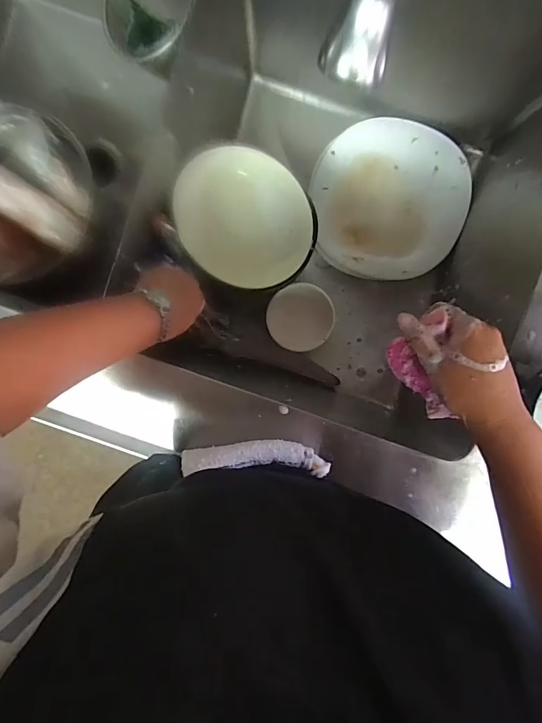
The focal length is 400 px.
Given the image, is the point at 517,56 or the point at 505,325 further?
the point at 517,56

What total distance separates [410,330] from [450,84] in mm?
513

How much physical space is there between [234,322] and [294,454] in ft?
1.12

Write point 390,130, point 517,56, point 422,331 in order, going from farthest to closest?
point 390,130
point 517,56
point 422,331

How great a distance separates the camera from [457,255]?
0.68m

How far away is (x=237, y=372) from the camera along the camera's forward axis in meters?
0.61

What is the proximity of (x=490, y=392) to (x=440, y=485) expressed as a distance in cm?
16.6

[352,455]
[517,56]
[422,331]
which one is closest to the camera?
[422,331]

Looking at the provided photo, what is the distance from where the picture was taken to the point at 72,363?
340mm

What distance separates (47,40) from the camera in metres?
0.70

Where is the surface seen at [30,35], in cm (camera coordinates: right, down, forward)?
(-42.0, -57.0, 69.5)

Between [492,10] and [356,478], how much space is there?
26.48 inches

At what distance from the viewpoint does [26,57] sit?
2.303ft

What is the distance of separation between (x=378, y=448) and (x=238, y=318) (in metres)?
0.33

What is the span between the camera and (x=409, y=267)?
0.69m

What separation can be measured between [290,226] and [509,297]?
1.053 feet

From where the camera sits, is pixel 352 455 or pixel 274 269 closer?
pixel 352 455

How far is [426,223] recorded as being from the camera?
0.69m

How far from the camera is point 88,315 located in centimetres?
35.0

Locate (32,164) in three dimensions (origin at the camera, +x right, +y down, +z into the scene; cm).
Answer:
(-37.2, -30.7, 62.0)

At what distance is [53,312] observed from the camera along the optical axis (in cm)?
32.6

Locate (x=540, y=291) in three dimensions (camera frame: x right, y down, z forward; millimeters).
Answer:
(296, -77, 437)

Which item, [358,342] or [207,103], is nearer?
[207,103]
